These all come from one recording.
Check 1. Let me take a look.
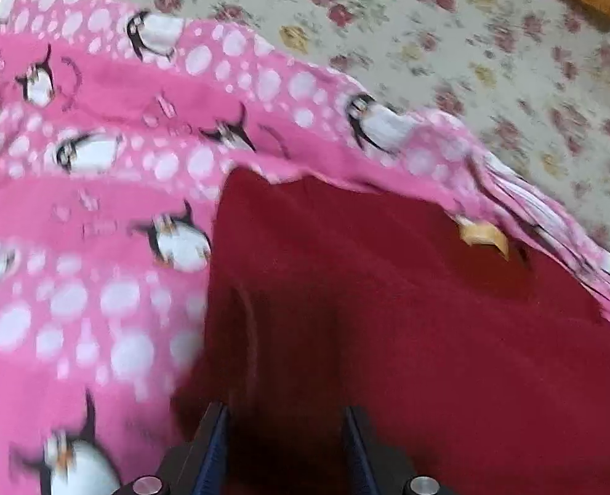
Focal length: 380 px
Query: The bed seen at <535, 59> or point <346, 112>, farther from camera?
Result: the bed seen at <535, 59>
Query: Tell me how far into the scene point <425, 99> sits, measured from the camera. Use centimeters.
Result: 29.5 centimetres
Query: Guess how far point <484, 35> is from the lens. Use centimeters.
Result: 29.5 centimetres
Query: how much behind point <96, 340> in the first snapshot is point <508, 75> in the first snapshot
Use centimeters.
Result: 16.1 centimetres
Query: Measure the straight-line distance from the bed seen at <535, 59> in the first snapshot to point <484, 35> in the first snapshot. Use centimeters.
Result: 6.8 centimetres
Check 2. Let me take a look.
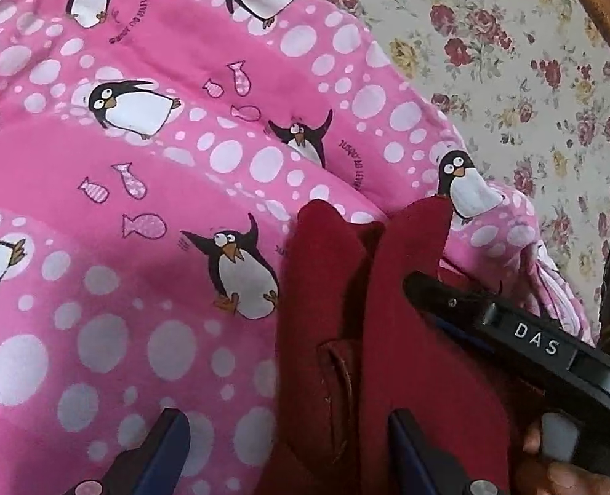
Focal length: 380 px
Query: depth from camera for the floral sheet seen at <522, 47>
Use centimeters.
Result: 24.8 centimetres
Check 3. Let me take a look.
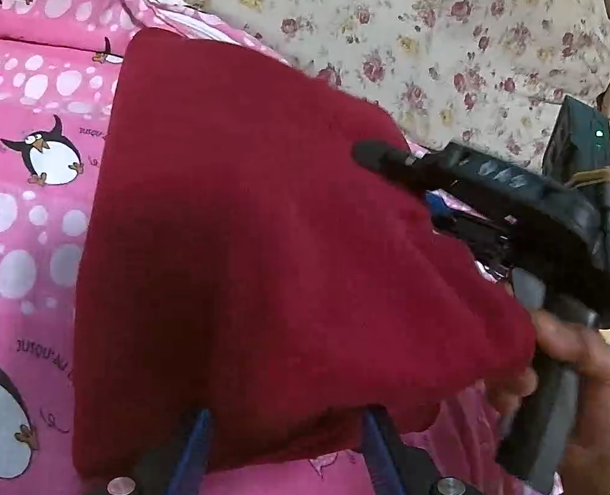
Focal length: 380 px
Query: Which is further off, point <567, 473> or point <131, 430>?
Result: point <567, 473>
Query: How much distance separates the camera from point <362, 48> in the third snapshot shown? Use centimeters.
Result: 33.2 centimetres
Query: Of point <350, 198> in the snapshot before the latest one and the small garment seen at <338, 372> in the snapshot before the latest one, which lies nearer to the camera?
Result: the small garment seen at <338, 372> in the snapshot before the latest one
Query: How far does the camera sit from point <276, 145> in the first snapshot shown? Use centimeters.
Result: 28.4 centimetres
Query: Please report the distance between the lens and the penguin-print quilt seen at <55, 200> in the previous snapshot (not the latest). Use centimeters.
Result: 12.8 centimetres
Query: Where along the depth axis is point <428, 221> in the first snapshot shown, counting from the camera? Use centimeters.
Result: 27.8 centimetres
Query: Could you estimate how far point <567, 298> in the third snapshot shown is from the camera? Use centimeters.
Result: 15.8 centimetres
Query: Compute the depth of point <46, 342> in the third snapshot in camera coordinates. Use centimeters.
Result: 11.5 centimetres
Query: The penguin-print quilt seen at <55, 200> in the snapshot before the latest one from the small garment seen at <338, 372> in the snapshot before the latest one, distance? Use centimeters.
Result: 12.9 centimetres
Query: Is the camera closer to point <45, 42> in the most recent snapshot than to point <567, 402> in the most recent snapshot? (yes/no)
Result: no
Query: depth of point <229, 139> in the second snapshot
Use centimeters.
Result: 21.5 centimetres
